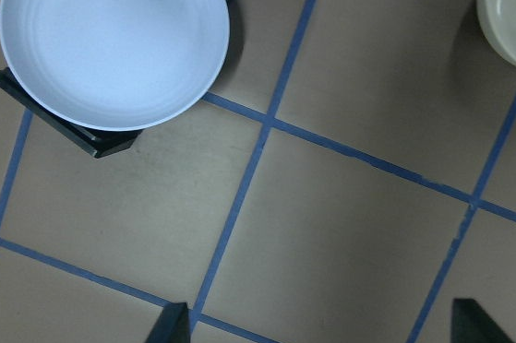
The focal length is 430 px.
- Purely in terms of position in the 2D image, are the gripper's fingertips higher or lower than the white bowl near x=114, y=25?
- Lower.
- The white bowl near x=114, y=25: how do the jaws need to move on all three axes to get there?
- Left: 7.2 in, up: 6.2 in, forward: 11.0 in.
